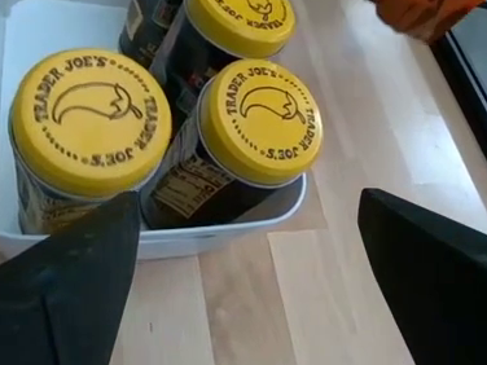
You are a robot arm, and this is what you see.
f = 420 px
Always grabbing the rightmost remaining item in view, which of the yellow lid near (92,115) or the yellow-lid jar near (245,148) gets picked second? the yellow lid
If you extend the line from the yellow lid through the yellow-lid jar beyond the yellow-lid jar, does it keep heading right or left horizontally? right
